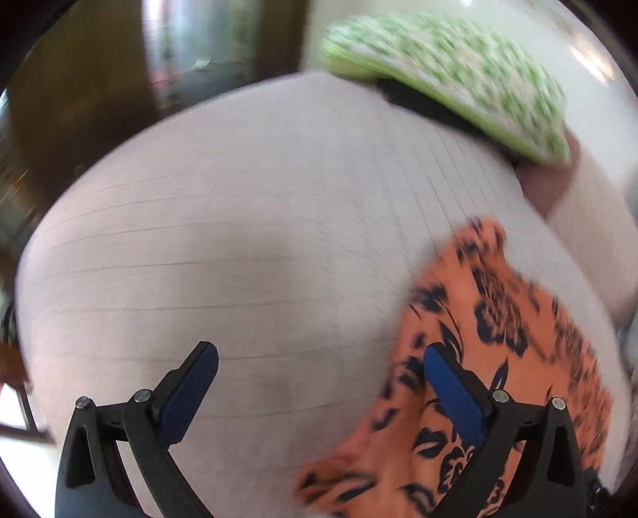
What's the camera's distance to the spot at pixel <266, 181>?
9.5 inches
what is distance between the spot at pixel <189, 91> and the spot at pixel <266, 181>
24.3 inches
Estimate the distance from the camera to the spot at pixel <319, 103>.
14.7 inches
Check: the spot at pixel <341, 367> nearer than 4 inches to camera?
nope
How big is the depth gap between the spot at pixel <408, 211> and the spot at pixel <444, 253>?
2.2 inches
Range to the spot at pixel <127, 250>?
7.0 inches
